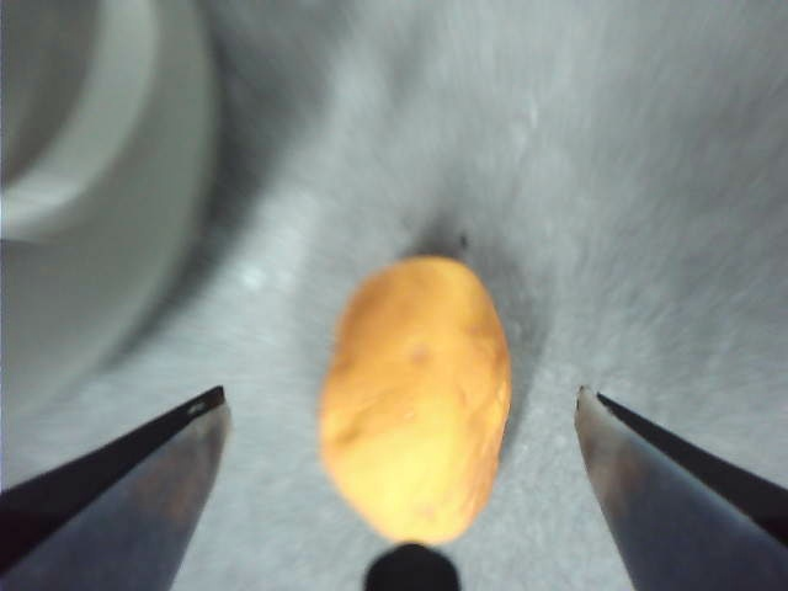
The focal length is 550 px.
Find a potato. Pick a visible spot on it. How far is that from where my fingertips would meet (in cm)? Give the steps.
Where the fingertips would meet: at (403, 401), depth ≈ 13.4 cm
Potato: at (414, 400), depth ≈ 16.8 cm
Forward = object depth - fingertip depth = 16.8 - 13.4 = 3.4 cm
Right of the fingertips ≈ 0.3 cm
Down from the fingertips ≈ 0.7 cm
Total distance = √(forward² + right² + down²) = √(3.4² + 0.3² + 0.7²) = 3.5 cm
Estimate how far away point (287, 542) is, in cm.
22.3
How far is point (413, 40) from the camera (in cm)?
23.2
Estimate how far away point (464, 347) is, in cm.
17.3
